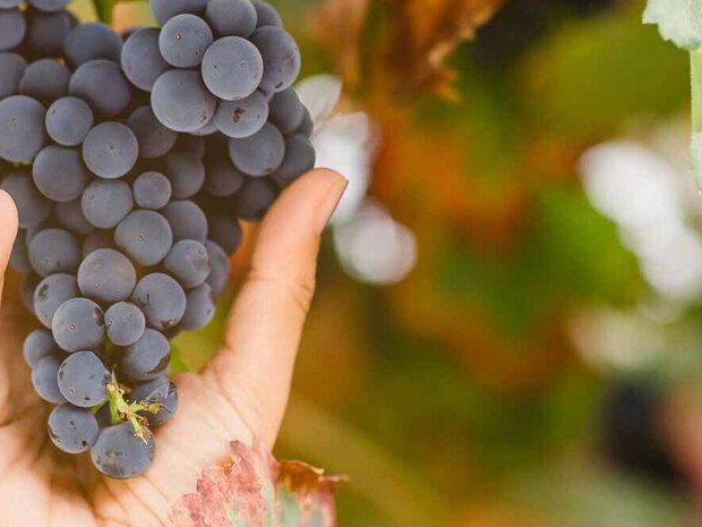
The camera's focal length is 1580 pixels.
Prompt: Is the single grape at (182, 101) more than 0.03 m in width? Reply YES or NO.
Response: NO

